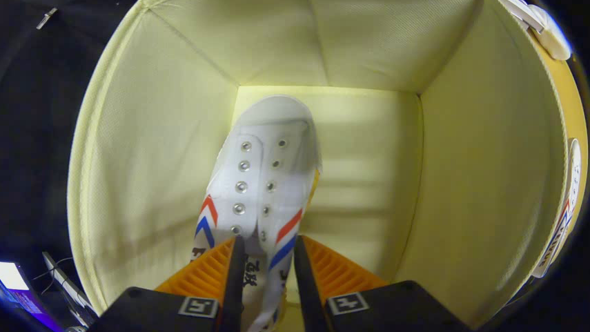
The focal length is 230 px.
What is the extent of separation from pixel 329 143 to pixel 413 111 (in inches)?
3.94

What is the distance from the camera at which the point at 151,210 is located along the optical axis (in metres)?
0.148

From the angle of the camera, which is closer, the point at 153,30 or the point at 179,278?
the point at 179,278

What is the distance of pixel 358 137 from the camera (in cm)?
22.1

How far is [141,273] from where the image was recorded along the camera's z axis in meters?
0.134

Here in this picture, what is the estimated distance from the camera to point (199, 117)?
7.61 inches

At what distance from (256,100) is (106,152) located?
0.591ft

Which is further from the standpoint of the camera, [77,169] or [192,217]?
[192,217]

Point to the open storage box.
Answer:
[131,157]

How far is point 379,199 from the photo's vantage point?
208mm

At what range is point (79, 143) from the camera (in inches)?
3.29

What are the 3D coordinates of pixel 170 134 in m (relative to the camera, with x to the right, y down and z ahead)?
(-0.099, -0.028, 0.160)

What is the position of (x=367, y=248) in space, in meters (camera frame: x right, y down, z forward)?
(0.073, 0.093, 0.204)

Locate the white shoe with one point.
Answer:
(263, 183)

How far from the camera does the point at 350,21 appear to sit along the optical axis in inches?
4.66

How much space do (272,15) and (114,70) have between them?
111 millimetres

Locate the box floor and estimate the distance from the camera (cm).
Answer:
(366, 170), 21.5 cm

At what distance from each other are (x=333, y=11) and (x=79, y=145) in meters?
0.181

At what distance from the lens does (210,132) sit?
0.216 m

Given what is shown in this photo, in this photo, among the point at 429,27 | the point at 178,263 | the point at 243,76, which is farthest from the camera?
the point at 243,76
